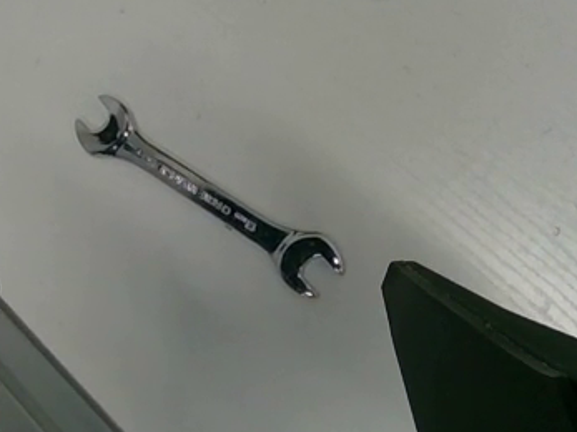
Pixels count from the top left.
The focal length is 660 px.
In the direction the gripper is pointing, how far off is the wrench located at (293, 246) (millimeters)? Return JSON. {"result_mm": 93}
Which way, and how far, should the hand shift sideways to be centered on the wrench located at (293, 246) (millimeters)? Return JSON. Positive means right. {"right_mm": 47}
